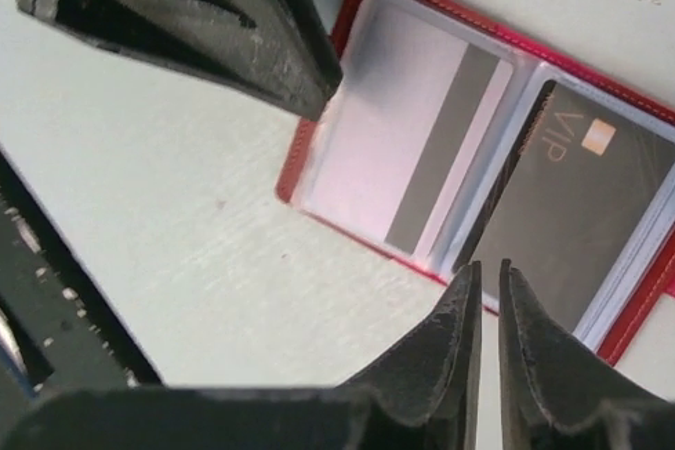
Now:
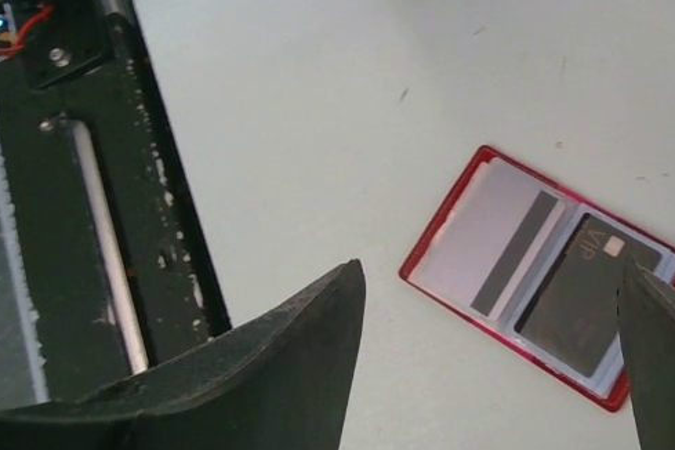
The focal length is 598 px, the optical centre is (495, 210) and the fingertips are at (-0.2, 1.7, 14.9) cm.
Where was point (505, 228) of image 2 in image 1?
[419, 118]
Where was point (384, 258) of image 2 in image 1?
[253, 171]
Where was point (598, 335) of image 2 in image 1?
[578, 278]
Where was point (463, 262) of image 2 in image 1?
[363, 177]
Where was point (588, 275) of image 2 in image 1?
[559, 187]
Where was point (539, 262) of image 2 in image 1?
[478, 169]
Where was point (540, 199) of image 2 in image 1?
[469, 61]
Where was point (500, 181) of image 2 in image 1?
[399, 34]
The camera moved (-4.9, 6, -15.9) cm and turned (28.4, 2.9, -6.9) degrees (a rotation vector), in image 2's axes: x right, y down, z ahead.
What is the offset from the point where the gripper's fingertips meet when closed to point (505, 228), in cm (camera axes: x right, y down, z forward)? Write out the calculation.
In image 1: (419, 118)
Lens distortion: small
With the camera's turn undone = (419, 118) rotated by (-28.4, -2.9, 6.9) degrees = (377, 412)
Disparity in y = 412 - 228 = 184 px
Pixels from centre = 412 - 210 = 202 px
Depth = (focal length · move down - pixels from centre · move ahead) / disparity = (598 · 6 - 202 · (-15.9)) / 184 = (3588 - (-3211.8)) / 184 = 6799.8 / 184 = 37.0 cm
Right of the camera = (x - centre x) · depth / focal length = (505 - 495) · 37.0 / 598 = 0.6 cm
Down from the camera = (y - centre y) · depth / focal length = (228 - 210) · 37.0 / 598 = 1.1 cm
Offset = (right, down, depth) - fingertips = (0.6, 1.1, 37.0) - (-0.2, 1.7, 14.9) = (0.8, -0.6, 22.1) cm
Between the fingers? no
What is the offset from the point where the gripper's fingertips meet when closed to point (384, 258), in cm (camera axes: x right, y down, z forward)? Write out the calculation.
In image 1: (253, 171)
Lens distortion: small
With the camera's turn undone = (253, 171) rotated by (-28.4, -2.9, 6.9) degrees = (182, 451)
Disparity in x = 182 - 384 = -202 px
Pixels from centre = 182 - 495 = -313 px
Depth = (focal length · move right - pixels from centre · move ahead) / disparity = (598 · (-4.9) - (-313) · (-15.9)) / (-202) = (-2930.2 - 4976.7) / (-202) = -7906.9 / (-202) = 39.1 cm
Right of the camera = (x - centre x) · depth / focal length = (384 - 495) · 39.1 / 598 = -7.3 cm
Down from the camera = (y - centre y) · depth / focal length = (258 - 210) · 39.1 / 598 = 3.1 cm
Offset = (right, down, depth) - fingertips = (-7.3, 3.1, 39.1) - (-0.2, 1.7, 14.9) = (-7.1, 1.4, 24.2) cm
Between the fingers? no
